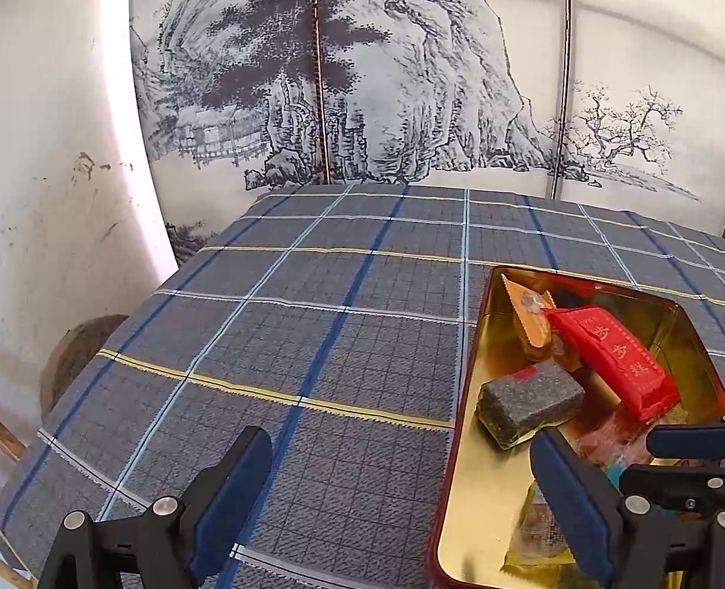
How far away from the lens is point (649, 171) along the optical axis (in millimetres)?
576

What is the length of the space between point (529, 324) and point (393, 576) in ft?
0.59

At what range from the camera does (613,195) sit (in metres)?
0.64

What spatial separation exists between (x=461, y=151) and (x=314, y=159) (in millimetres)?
311

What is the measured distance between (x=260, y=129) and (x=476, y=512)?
2.612ft

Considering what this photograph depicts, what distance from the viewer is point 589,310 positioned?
9.10 inches

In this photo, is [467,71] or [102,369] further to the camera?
[467,71]

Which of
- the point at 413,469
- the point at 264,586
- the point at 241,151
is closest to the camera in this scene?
the point at 264,586

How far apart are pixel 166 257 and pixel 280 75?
61.0 cm

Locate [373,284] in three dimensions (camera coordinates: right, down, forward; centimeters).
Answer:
(1.1, -1.0, 35.6)

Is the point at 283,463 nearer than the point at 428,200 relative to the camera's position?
Yes

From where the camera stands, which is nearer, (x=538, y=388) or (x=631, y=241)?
(x=538, y=388)

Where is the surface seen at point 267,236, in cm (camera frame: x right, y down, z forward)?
(-13.2, -8.2, 48.6)

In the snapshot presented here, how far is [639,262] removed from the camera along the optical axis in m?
0.38

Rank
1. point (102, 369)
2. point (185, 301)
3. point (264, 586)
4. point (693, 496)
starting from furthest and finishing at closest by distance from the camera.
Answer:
point (185, 301) > point (102, 369) > point (264, 586) > point (693, 496)

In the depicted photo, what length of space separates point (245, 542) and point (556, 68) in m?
0.83

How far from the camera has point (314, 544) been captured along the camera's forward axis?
0.15 meters

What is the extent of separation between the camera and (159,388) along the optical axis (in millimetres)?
255

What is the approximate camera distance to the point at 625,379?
0.568ft

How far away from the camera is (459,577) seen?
0.13 meters

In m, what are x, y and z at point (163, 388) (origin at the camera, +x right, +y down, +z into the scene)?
(-0.163, 0.071, 0.254)

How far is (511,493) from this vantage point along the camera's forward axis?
0.539 feet

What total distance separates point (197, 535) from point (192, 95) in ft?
2.92
